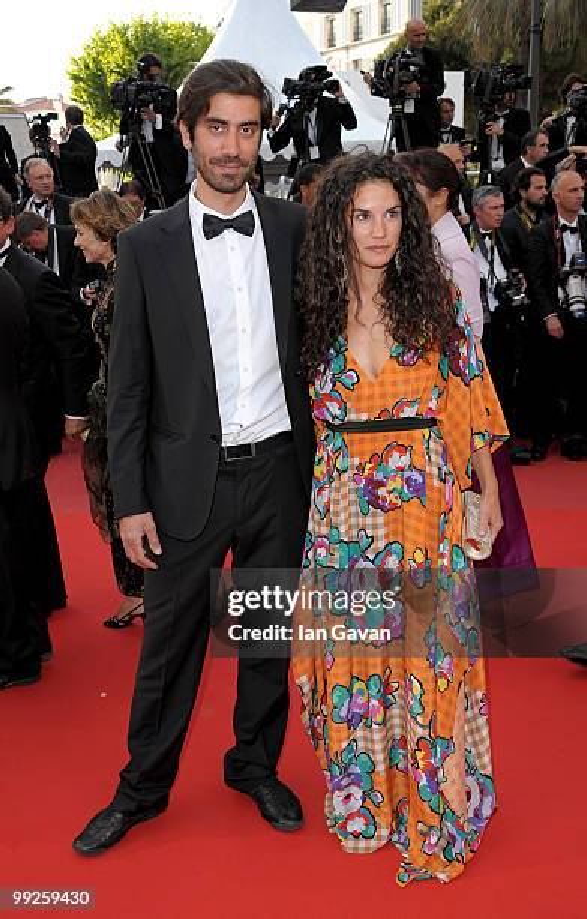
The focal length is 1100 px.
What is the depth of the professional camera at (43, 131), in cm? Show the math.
Opposite edges: (51, 111), (42, 157)
Real size ~ 41.8 cm
Size in pixels = sqrt((51 - 42)**2 + (157 - 111)**2) = 47 px
Depth = focal length * real size / size in pixels = 1100 * 41.8 / 47 = 978.3 cm
